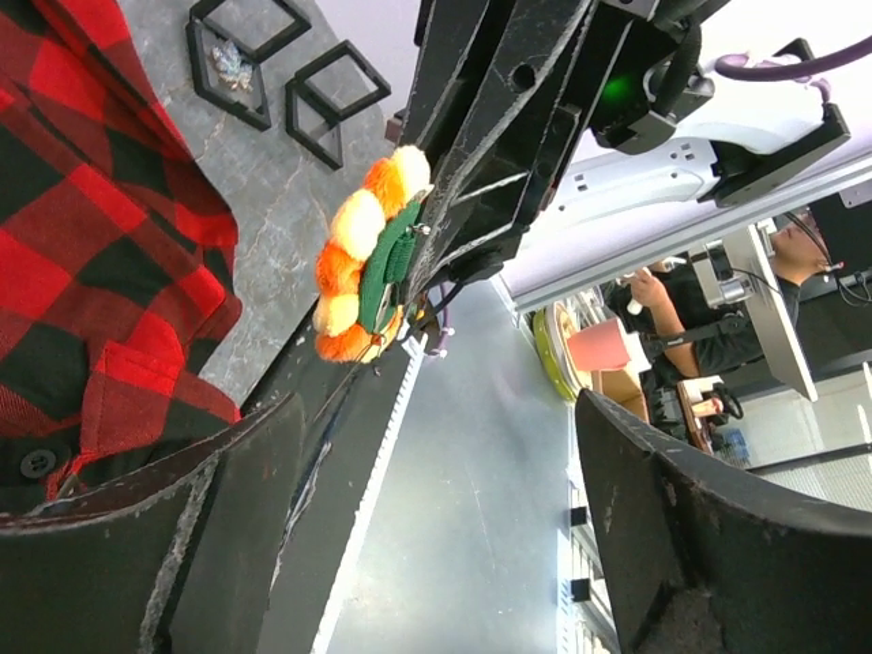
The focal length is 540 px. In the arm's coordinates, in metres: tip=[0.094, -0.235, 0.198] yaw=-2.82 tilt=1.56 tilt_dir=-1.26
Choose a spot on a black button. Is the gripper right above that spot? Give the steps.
Black button: pixel (41, 462)
Spot straight below the gripper: (69, 525)
Error right in the picture ~ -0.028 m
Error up in the picture ~ 0.014 m
Picture right, in the arm's axes = (cos(yaw), sin(yaw)) = (cos(-2.82), sin(-2.82)) = (-0.949, -0.316)
Picture up, in the arm's axes = (-sin(yaw), cos(yaw)) = (0.316, -0.949)
Move = error right * picture right + error up * picture up = -0.028 * (-0.949, -0.316) + 0.014 * (0.316, -0.949) = (0.031, -0.004) m
New position = tip + move = (0.094, -0.235) + (0.031, -0.004) = (0.125, -0.239) m
Distance to move = sqrt(0.031**2 + (-0.004)**2) = 0.031 m
Lined up (within 0.02 m)? 0.031 >= 0.02, so no
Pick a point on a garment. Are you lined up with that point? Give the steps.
Garment: pixel (119, 303)
Spot straight below the gripper: (69, 525)
Error right in the picture ~ -0.027 m (measured parallel to the ground, though from here the point appears right of the landing spot)
Error up in the picture ~ 0.105 m
Picture right, in the arm's axes = (cos(yaw), sin(yaw)) = (cos(-2.82), sin(-2.82)) = (-0.949, -0.316)
Picture up, in the arm's axes = (-sin(yaw), cos(yaw)) = (0.316, -0.949)
Move = error right * picture right + error up * picture up = -0.027 * (-0.949, -0.316) + 0.105 * (0.316, -0.949) = (0.059, -0.091) m
New position = tip + move = (0.094, -0.235) + (0.059, -0.091) = (0.153, -0.326) m
Distance to move = sqrt(0.059**2 + (-0.091)**2) = 0.108 m
Lined up (within 0.02 m)? 0.108 >= 0.02, so no
